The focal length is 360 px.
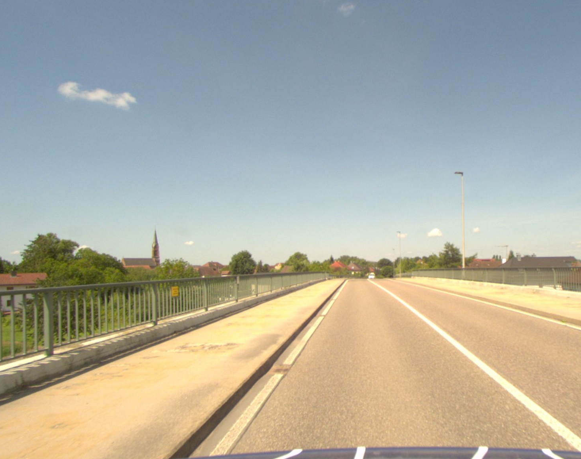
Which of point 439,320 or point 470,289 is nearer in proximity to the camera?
point 439,320

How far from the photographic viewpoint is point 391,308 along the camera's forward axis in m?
13.3

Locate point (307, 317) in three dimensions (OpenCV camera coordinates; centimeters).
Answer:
(57, 267, 1089)

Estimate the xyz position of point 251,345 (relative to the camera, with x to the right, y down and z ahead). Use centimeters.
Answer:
(-75, 233, 733)

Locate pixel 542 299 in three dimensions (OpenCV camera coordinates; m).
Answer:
(9.68, 2.62, 12.12)

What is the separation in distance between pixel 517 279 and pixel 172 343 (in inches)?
607

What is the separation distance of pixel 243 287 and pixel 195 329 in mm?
4299

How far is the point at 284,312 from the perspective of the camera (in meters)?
12.4

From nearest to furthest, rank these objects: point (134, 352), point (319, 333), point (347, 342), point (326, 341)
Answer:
point (134, 352) → point (347, 342) → point (326, 341) → point (319, 333)

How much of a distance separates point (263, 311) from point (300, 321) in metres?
2.81

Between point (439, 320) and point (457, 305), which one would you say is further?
point (457, 305)

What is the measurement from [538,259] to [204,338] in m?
70.2

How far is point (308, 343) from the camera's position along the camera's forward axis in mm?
7832

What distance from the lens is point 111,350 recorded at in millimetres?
6376

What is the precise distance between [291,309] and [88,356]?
7790 mm

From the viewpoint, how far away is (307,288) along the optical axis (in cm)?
2584

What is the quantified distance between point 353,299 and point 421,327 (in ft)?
28.3

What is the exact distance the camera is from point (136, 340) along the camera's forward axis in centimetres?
709

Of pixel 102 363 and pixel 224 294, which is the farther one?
pixel 224 294

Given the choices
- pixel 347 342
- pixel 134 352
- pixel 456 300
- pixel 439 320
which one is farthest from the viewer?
pixel 456 300

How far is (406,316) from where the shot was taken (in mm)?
10806

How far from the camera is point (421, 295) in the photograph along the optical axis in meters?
17.9

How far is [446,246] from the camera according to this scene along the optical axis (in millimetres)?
40351
